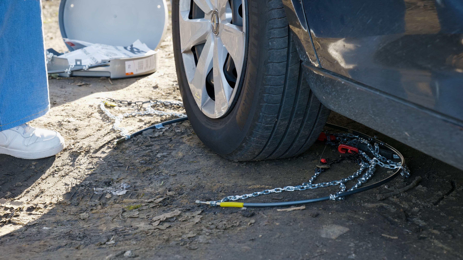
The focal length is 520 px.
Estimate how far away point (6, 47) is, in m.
1.107
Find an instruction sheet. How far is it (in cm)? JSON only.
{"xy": [110, 54], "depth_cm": 179.0}
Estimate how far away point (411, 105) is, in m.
0.758
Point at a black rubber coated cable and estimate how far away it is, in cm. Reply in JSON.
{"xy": [344, 193], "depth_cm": 96.0}
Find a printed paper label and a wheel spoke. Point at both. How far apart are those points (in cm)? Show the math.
Printed paper label: pixel (139, 65), depth ≈ 174.5 cm
Wheel spoke: pixel (220, 78), depth ≈ 107.9 cm
Offset across the image ≈ 30.7 cm
Depth offset = 174.5 - 107.9 = 66.6 cm
Distance = √(offset across the image² + depth offset²) = √(30.7² + 66.6²) = 73.3 cm
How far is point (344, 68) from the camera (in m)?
0.826
